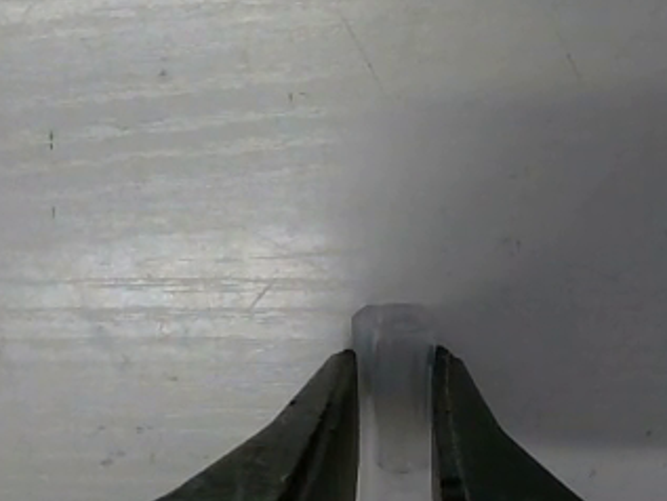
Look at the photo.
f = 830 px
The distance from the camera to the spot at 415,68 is 129 millimeters.
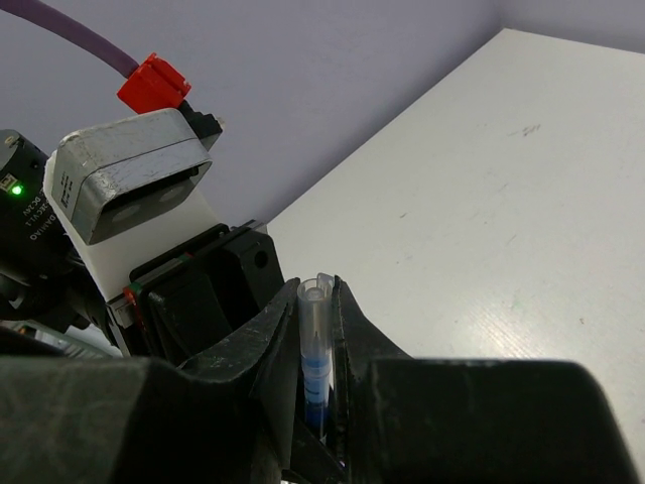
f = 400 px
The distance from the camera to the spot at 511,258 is 468 millimeters.
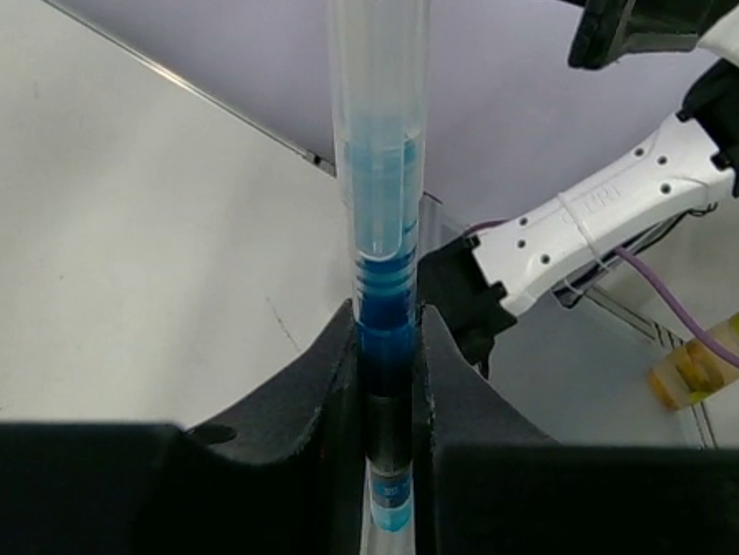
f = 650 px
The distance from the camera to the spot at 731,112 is 430 millimeters.
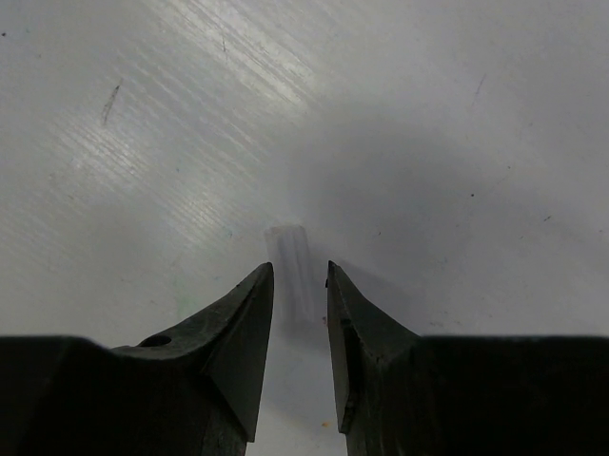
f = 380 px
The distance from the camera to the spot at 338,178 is 148 millimeters.
